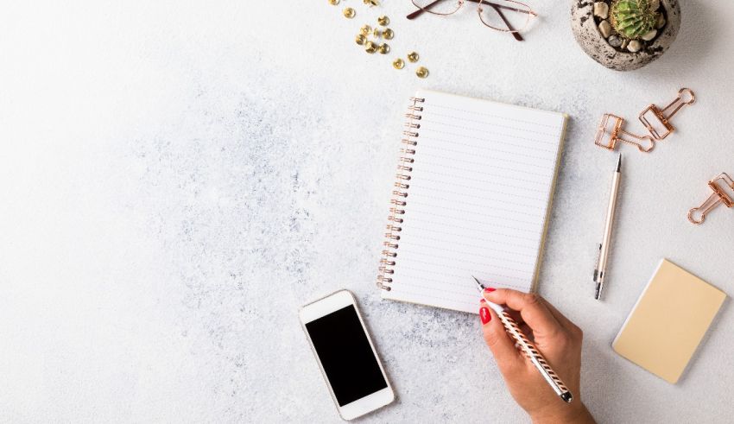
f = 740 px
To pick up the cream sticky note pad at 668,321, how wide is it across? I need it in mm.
Around 74 millimetres.
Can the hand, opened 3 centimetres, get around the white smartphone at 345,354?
Nope.
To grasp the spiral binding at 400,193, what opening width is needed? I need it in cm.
Around 1.4 centimetres.
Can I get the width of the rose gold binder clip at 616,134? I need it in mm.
Around 32 millimetres.
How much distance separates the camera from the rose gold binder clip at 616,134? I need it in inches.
Around 29.5 inches.
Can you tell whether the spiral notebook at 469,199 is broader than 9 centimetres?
Yep.
